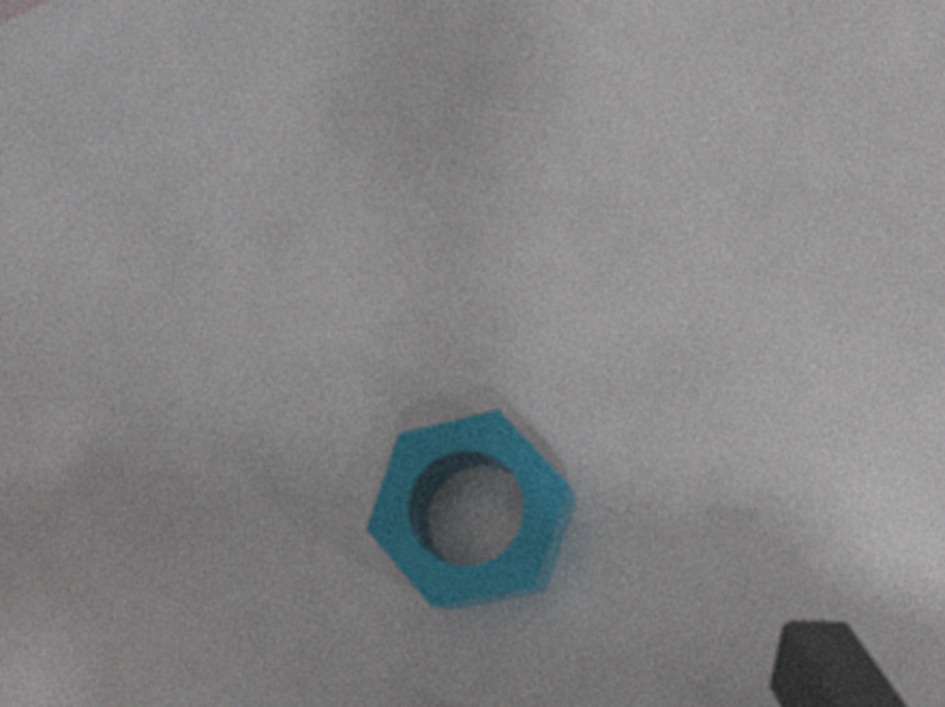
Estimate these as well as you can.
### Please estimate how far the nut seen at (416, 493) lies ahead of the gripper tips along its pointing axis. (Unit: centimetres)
about 5.1 cm

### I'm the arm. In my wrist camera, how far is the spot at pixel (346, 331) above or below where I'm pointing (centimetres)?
up: 1.8 cm

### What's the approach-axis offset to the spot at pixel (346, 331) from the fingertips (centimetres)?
about 8.6 cm

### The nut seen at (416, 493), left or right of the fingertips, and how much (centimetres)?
right: 0.8 cm

